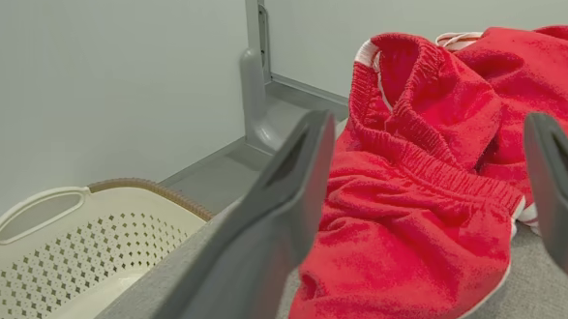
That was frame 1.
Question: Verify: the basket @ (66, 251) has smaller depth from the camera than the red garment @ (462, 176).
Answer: Nope.

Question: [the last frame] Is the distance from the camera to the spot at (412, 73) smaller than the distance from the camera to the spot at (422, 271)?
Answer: Nope.

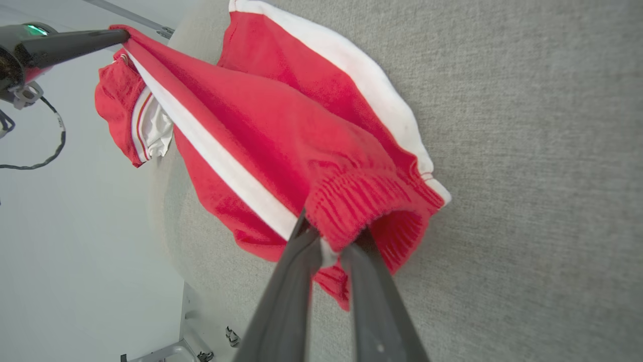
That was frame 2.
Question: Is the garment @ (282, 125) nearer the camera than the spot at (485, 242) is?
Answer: Nope.

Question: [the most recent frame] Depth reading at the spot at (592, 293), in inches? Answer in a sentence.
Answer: The camera's distance to the spot at (592, 293) comes out to 3.8 inches.

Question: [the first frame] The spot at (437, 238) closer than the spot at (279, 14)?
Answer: Yep.

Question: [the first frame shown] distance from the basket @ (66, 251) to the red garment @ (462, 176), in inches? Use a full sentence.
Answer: The basket @ (66, 251) and the red garment @ (462, 176) sit about 24.4 inches from each other.

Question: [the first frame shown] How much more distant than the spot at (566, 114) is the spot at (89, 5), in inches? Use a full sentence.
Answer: Subtracting the depth of the spot at (566, 114) from that of the spot at (89, 5) gives 13.9 inches.

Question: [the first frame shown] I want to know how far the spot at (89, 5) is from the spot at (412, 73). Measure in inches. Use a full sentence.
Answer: The segment joining the spot at (89, 5) and the spot at (412, 73) has a length of 19.0 inches.

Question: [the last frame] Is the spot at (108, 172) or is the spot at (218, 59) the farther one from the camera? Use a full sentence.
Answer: Of the spot at (108, 172) and the spot at (218, 59), the more remote from the camera is the spot at (108, 172).

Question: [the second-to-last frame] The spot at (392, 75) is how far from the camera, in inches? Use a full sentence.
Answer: Seen from the camera, the spot at (392, 75) lies at a depth of 11.8 inches.

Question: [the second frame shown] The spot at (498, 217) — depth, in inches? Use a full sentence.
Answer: Along the camera's viewing axis, the spot at (498, 217) is 4.7 inches out.

